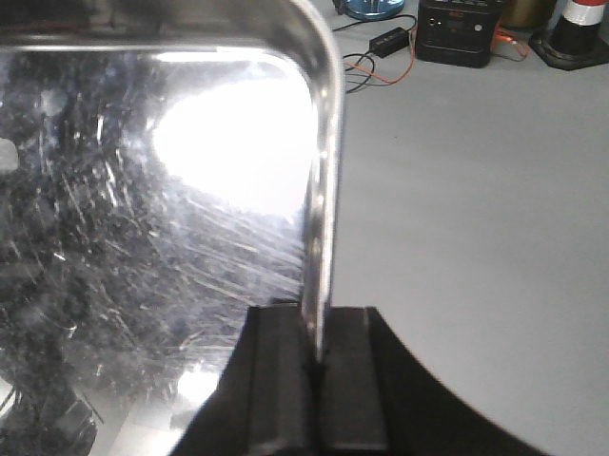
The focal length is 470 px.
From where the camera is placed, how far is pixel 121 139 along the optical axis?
6.84 inches

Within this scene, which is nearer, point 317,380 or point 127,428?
point 317,380

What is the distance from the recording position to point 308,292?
122mm

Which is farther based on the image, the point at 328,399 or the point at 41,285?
the point at 41,285

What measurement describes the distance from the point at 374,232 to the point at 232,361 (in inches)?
47.69

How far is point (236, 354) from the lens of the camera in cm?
9.9

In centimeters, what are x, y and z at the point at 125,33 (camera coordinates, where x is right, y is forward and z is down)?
(-6.5, 17.3, -6.6)

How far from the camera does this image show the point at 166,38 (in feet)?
0.552

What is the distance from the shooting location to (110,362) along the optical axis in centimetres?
17.2

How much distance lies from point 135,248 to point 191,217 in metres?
0.023

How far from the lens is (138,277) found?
167mm

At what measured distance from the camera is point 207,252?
0.532ft

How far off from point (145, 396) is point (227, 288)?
0.052 m

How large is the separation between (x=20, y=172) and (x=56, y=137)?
0.019m

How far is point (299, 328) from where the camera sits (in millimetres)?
107

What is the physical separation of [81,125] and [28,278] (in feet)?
0.198

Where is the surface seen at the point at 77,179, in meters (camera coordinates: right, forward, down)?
(-0.084, 0.177, -0.014)

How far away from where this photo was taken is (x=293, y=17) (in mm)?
148

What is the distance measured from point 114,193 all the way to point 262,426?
0.395 feet

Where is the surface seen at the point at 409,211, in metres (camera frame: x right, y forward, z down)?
(0.267, 1.236, -0.012)
